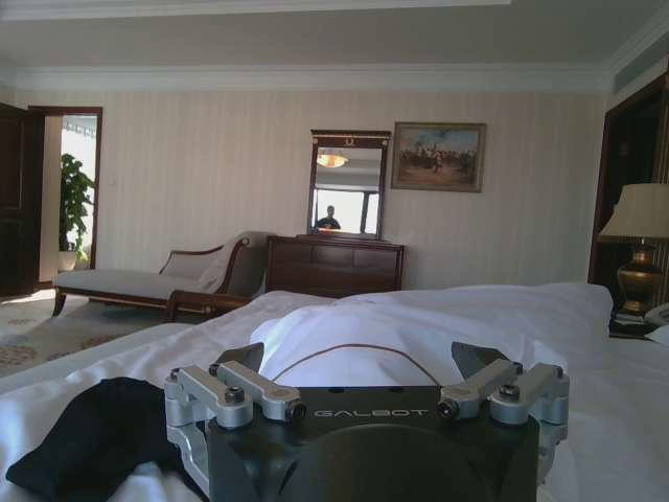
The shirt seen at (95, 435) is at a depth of 49 cm.
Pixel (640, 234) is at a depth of 211 cm.
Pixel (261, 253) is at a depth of 361 cm.
